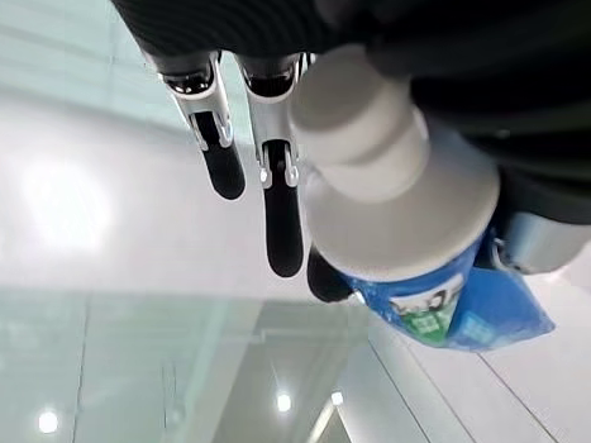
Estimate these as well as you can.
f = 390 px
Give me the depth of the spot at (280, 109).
13 centimetres.

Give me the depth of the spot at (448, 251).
8 centimetres.

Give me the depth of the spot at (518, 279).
13 centimetres.

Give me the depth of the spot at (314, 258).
13 centimetres.

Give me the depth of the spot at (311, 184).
10 centimetres.

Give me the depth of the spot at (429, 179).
9 centimetres.

